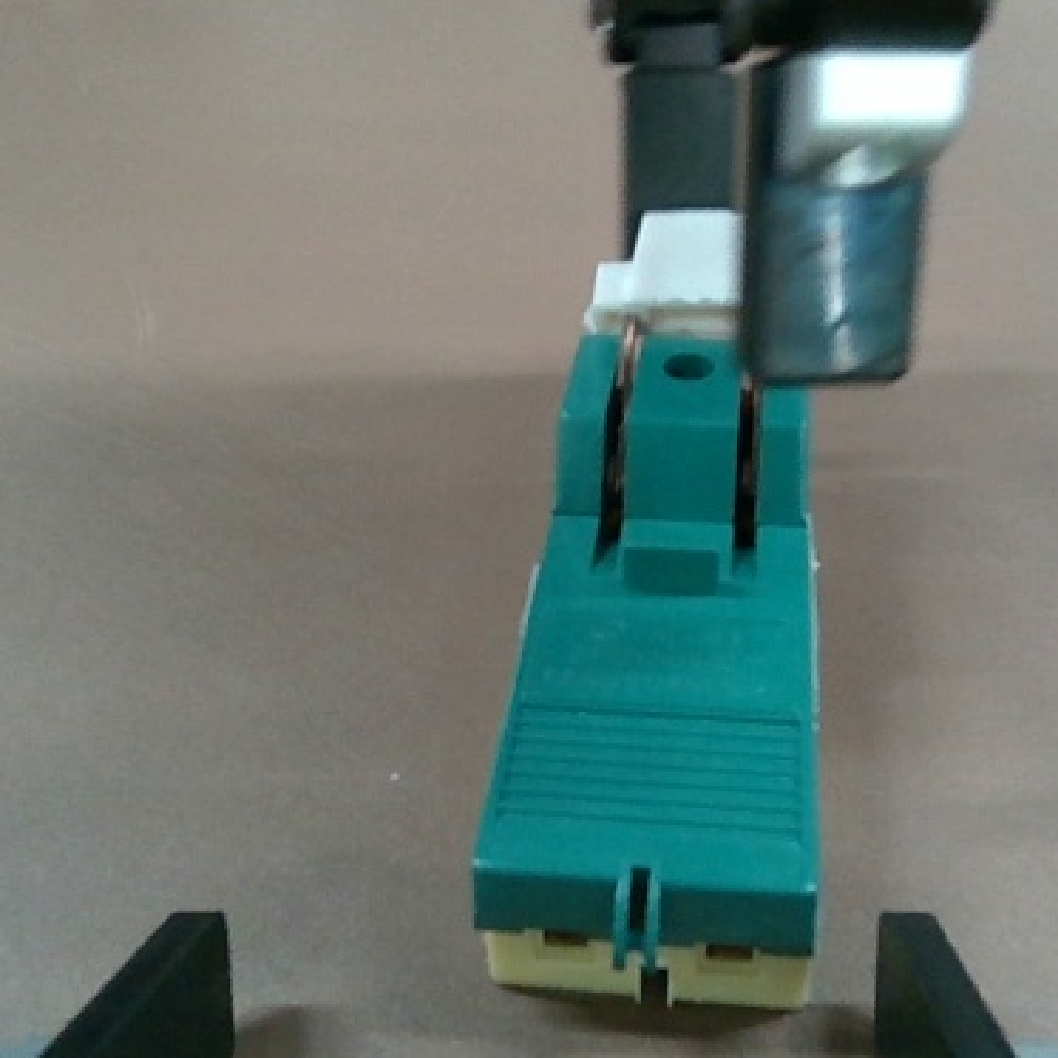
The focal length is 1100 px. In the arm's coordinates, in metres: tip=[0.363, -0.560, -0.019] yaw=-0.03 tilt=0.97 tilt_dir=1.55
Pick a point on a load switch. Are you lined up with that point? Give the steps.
Load switch: pixel (659, 693)
Going straight down, the gripper lands at: (552, 978)
Gap right in the picture: about 0.017 m
Gap up in the picture: about 0.021 m
Picture right, in the arm's axes = (cos(yaw), sin(yaw)) = (cos(-0.03), sin(-0.03)) = (1.000, -0.030)
Picture up, in the arm's axes = (-sin(yaw), cos(yaw)) = (0.030, 1.000)
Move = gap right * picture right + gap up * picture up = 0.017 * (1.000, -0.030) + 0.021 * (0.030, 1.000) = (0.018, 0.020) m
New position = tip + move = (0.363, -0.560) + (0.018, 0.020) = (0.381, -0.540) m
Length of the move = sqrt(0.018^2 + 0.020^2) = 0.027 m
Lined up (within 0.02 m)? 0.027 >= 0.02, so no
